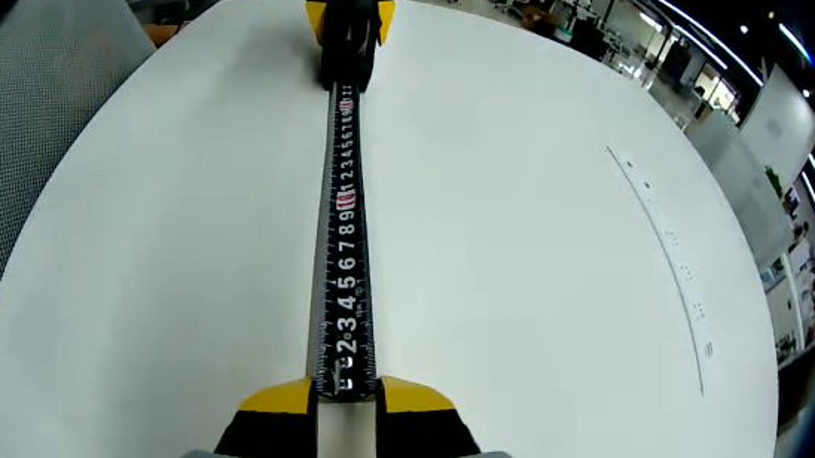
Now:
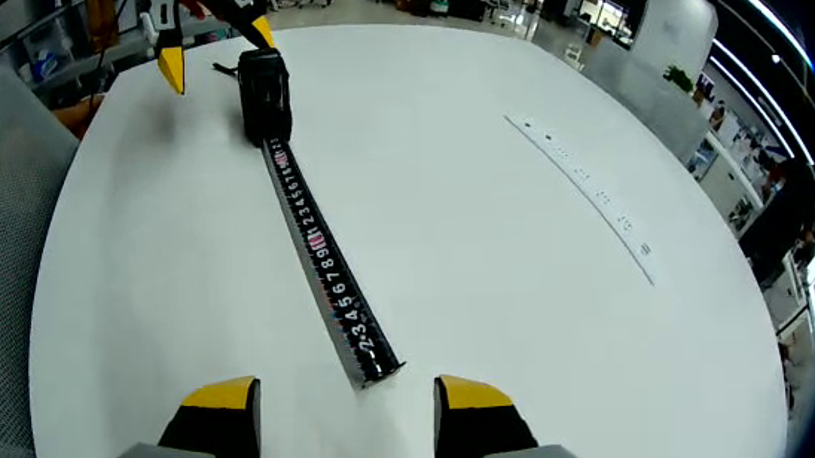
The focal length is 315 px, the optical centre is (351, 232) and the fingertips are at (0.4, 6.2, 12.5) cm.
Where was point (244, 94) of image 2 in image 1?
[327, 31]
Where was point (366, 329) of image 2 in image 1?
[356, 327]
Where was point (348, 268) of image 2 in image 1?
[367, 242]
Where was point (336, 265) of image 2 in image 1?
[356, 234]
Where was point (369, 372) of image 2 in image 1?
[330, 385]
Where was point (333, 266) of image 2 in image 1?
[352, 235]
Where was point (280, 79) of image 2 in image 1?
[368, 23]
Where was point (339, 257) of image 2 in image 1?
[362, 227]
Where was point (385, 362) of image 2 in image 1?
[360, 379]
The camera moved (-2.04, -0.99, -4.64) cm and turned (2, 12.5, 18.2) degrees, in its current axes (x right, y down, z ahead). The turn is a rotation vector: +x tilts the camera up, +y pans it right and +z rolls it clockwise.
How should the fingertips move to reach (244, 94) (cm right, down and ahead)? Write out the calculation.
Same point in image 1: (327, 31)
Lens distortion: large, but it mostly cancels out here
Corrected for the turn = (327, 31) rotated by (-2, -12.5, -18.2) degrees = (194, 63)
Disparity in x = 194 - 244 = -50 px
Pixels from centre = 194 - 351 = -157 px
Depth = (focal length × move right - pixels from centre × move ahead) / disparity = (315 × (-2.04) - (-157) × (-4.64)) / (-50) = (-642.6 - 728.48) / (-50) = -1371.08 / (-50) = 27.4 cm
Right of the camera ≈ -10.4 cm
Down from the camera ≈ -13.5 cm
From the fingertips = (right, down, depth) - fingertips = (-10.4, -13.5, 27.4) - (0.4, 6.2, 12.5) = (-10.8, -19.7, 14.9) cm
Between the fingers? no
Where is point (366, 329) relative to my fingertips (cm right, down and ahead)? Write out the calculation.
Same point in image 1: (356, 327)
Lens distortion: small
Corrected for the turn = (356, 327) rotated by (-2, -12.5, -18.2) degrees = (319, 344)
Disparity in x = 319 - 366 = -47 px
Pixels from centre = 319 - 351 = -32 px
Depth = (focal length × move right - pixels from centre × move ahead) / disparity = (315 × (-2.04) - (-32) × (-4.64)) / (-47) = (-642.6 - 148.48) / (-47) = -791.08 / (-47) = 16.8 cm
Right of the camera ≈ 0.8 cm
Down from the camera ≈ 5.4 cm
From the fingertips = (right, down, depth) - fingertips = (0.8, 5.4, 16.8) - (0.4, 6.2, 12.5) = (0.4, -0.8, 4.3) cm
Between the fingers? no
